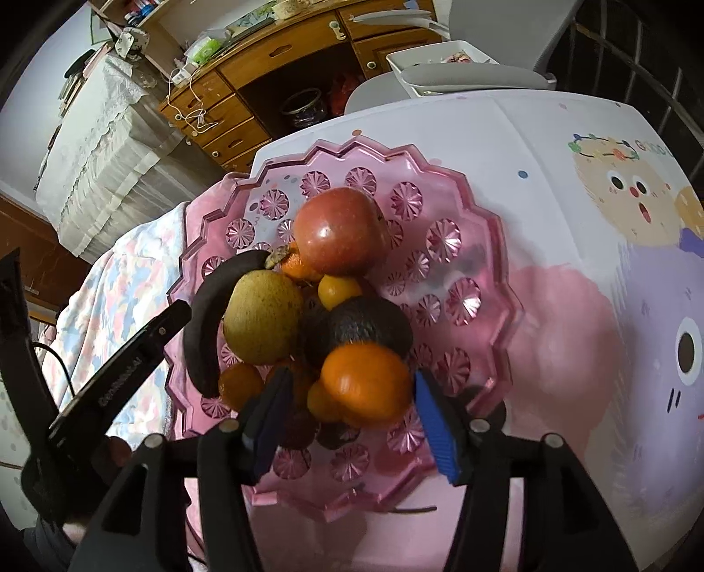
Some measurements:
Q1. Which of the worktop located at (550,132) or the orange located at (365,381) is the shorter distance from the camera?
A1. Should be the orange.

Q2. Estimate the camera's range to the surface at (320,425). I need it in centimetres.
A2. Roughly 18.0 cm from the viewpoint.

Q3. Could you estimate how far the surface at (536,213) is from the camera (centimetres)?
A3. Its depth is about 19.0 cm.

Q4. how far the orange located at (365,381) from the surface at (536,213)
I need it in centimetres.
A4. 21.3 cm or so.

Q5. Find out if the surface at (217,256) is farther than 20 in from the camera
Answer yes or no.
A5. no

